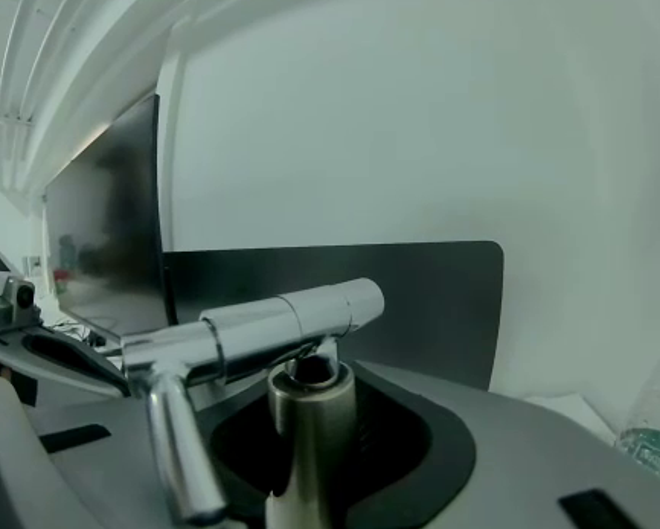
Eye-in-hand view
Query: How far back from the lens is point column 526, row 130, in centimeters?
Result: ~24.8 cm
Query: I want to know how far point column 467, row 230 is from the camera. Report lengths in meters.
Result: ~0.297 m
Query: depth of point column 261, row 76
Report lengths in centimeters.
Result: ~36.5 cm
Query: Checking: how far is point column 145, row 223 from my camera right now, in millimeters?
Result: ~228 mm
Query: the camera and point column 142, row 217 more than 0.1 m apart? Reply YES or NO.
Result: YES
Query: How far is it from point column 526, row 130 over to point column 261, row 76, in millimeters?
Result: ~483 mm
